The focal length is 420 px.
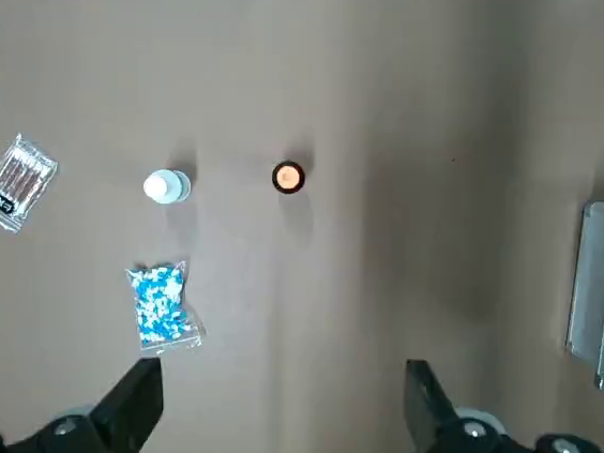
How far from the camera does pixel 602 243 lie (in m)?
0.60

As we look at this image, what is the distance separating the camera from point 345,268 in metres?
0.65

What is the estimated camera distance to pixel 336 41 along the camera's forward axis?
0.61m

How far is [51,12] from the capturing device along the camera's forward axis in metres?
0.59

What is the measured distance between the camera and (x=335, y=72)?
614 mm

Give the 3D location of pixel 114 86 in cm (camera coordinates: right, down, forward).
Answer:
(-27.3, -20.4, 60.7)

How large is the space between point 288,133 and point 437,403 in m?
0.55

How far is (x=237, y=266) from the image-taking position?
63.9 centimetres

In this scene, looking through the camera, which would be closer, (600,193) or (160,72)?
(160,72)

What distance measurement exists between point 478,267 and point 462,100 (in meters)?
0.26

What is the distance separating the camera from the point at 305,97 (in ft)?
2.02

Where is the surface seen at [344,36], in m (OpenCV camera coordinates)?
(0.062, -0.278, 0.609)

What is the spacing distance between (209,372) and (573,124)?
0.69 metres

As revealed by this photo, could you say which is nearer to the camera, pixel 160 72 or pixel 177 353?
pixel 160 72

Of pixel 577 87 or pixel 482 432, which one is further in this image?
pixel 577 87

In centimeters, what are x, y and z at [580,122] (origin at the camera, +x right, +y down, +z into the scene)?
(43.2, -16.1, 63.3)

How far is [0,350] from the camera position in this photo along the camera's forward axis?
64.1cm

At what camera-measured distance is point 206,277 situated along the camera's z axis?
2.098 ft

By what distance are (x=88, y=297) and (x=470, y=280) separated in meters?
0.60

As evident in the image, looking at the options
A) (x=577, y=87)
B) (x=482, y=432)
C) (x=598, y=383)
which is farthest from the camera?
(x=577, y=87)

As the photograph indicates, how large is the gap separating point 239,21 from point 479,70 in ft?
1.19

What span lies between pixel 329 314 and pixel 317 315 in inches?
0.73

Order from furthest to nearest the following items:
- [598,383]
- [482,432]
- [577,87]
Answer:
[577,87], [598,383], [482,432]
